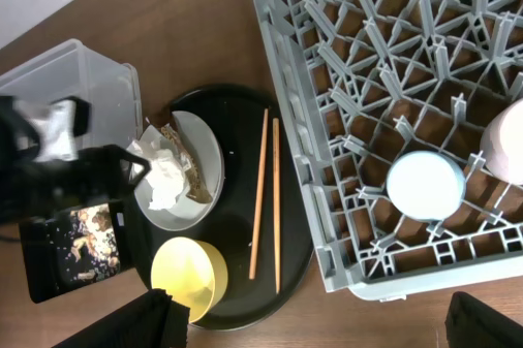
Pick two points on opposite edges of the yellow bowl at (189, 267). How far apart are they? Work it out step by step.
Physical size ≈ 11.7 cm
Edges: (161, 246), (218, 300)
Size in pixels = sqrt((218 - 161)^2 + (300 - 246)^2) = 79 px
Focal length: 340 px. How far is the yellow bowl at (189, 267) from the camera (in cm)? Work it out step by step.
Depth = focal length * physical size / size in pixels = 340 * 11.7 / 79 = 50.4 cm
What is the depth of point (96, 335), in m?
0.066
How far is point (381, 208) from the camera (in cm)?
40.4
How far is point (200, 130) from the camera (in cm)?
51.9
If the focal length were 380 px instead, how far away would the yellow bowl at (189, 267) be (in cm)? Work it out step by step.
Depth = focal length * physical size / size in pixels = 380 * 11.7 / 79 = 56.3 cm
